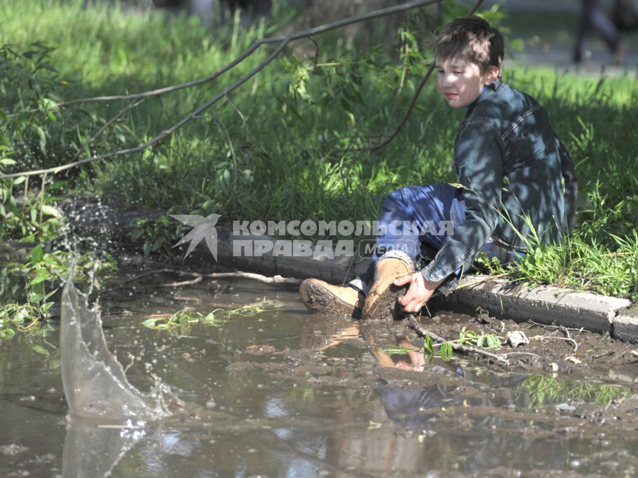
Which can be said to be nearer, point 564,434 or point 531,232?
point 564,434

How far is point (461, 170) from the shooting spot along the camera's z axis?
332 inches

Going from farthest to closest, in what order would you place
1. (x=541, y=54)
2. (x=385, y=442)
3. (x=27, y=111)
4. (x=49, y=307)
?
(x=541, y=54) > (x=27, y=111) > (x=49, y=307) > (x=385, y=442)

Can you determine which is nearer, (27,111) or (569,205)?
(569,205)

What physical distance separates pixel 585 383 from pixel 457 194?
2058mm

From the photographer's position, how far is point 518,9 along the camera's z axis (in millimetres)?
57967

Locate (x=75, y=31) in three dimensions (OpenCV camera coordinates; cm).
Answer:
(-271, -231, 2068)

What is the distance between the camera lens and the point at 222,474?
5.34 meters

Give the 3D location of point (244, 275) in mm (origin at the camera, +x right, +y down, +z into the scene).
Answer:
(-402, 196, 9998)

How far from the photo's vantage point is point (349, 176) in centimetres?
1149

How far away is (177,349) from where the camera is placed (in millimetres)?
7740

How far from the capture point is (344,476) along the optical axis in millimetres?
5274

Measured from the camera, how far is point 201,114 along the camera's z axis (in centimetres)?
1384

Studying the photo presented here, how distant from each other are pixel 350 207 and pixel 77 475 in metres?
5.58

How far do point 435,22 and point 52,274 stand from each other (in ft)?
17.0

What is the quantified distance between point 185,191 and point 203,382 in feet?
16.8

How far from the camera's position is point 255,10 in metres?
32.8

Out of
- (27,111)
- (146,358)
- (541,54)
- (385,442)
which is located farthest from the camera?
(541,54)

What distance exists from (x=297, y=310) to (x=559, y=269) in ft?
4.56

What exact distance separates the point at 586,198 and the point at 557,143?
1560mm

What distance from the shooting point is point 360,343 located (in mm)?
8001

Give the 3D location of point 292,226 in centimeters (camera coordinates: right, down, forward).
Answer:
(-15, -7, 1081)
